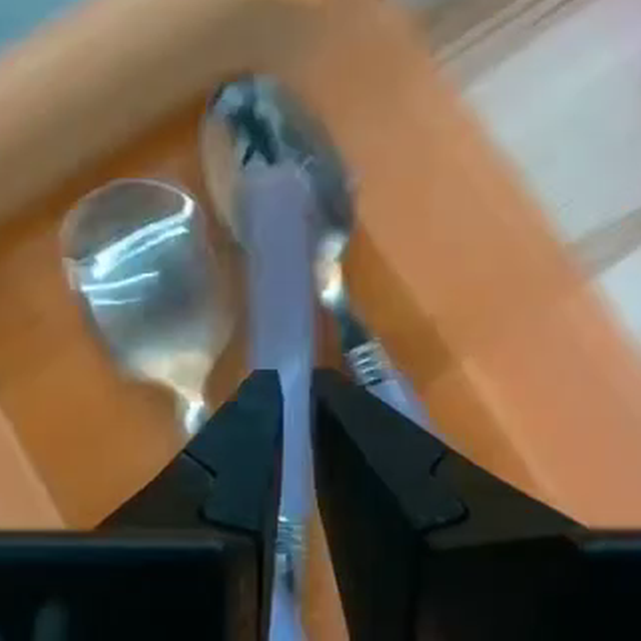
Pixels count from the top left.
offset from gripper axis to the silver-bowled spoon @ (142, 270) (cm): left 3.4, then up 0.7
end effector approach distance the silver-bowled spoon @ (142, 270) (cm): 4.9
